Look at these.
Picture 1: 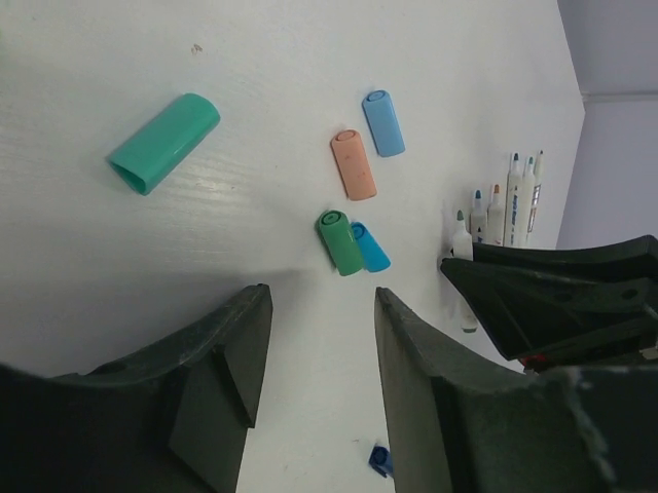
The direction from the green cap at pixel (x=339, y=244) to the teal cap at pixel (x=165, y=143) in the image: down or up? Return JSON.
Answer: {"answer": "up"}
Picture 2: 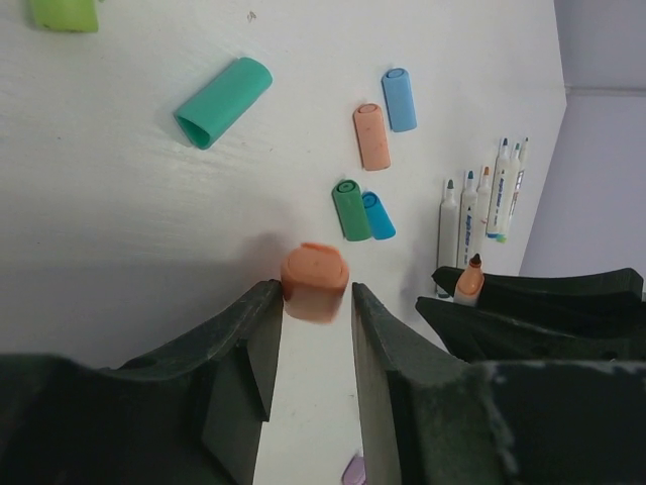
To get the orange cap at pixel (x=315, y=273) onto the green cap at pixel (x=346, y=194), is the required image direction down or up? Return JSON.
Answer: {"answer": "up"}
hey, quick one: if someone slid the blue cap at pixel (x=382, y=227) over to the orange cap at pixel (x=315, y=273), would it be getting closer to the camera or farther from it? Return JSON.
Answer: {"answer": "closer"}
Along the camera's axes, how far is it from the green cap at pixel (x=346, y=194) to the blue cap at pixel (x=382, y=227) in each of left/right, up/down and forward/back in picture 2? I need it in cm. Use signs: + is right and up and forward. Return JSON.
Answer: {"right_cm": 2.1, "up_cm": -1.3, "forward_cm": 3.4}
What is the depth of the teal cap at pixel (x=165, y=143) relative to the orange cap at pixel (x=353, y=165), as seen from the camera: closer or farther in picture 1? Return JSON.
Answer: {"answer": "closer"}
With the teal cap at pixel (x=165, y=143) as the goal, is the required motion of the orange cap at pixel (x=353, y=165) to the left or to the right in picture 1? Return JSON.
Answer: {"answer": "left"}
